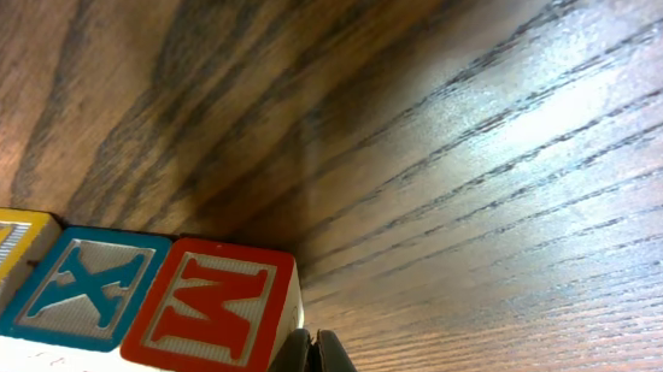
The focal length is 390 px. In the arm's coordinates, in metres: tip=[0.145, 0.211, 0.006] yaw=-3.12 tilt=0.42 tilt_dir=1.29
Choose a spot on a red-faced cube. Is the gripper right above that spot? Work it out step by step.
Red-faced cube: at (219, 316)
Going straight down, the gripper lands at: (318, 292)
Offset right in the picture ≈ -0.019 m
Offset up in the picture ≈ 0.018 m (as if seen from straight overhead; perspective puts the point's pixel below the landing spot)
Picture right, in the arm's axes = (cos(yaw), sin(yaw)) = (cos(-3.12), sin(-3.12)) = (-1.000, -0.022)
Picture up, in the arm's axes = (-sin(yaw), cos(yaw)) = (0.022, -1.000)
Move = offset right · picture right + offset up · picture up = -0.019 · (-1.000, -0.022) + 0.018 · (0.022, -1.000) = (0.019, -0.018) m
New position = tip + move = (0.145, 0.211) + (0.019, -0.018) = (0.164, 0.193) m
Distance to move = √(0.019² + (-0.018)²) = 0.026 m
Lined up (within 0.02 m)? 0.026 ≥ 0.02, so no
